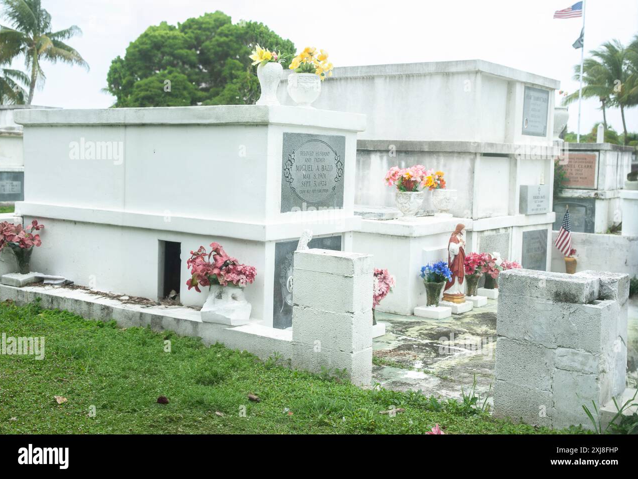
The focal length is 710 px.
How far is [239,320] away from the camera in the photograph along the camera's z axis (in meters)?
7.59

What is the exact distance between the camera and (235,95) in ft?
122

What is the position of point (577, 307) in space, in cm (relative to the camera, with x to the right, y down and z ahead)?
(194, 51, 534)

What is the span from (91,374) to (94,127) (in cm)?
394

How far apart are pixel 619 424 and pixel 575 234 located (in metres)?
10.4

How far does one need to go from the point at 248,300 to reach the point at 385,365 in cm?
168

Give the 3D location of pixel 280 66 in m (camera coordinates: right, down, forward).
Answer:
(-0.45, -2.00, 8.24)

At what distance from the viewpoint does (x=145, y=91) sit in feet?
120

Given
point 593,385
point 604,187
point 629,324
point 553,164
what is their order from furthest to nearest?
point 604,187, point 553,164, point 629,324, point 593,385

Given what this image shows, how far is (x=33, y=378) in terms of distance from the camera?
6371mm

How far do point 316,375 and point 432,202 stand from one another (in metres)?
6.26

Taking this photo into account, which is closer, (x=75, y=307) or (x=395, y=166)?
(x=75, y=307)

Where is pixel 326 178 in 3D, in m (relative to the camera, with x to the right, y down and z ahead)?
(0.09, -0.74, 8.74)

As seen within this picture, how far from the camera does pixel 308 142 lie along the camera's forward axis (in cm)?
835

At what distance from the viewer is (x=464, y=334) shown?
9.41 metres

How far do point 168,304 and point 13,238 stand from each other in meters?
2.44

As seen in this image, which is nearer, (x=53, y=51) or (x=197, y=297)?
(x=197, y=297)

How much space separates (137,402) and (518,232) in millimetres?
9671

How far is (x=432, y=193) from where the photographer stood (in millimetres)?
12214

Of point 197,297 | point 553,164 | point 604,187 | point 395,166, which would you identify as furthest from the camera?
point 604,187

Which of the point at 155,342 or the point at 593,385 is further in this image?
the point at 155,342

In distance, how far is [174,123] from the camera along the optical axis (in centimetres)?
851

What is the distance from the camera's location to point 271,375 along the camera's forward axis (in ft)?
21.7
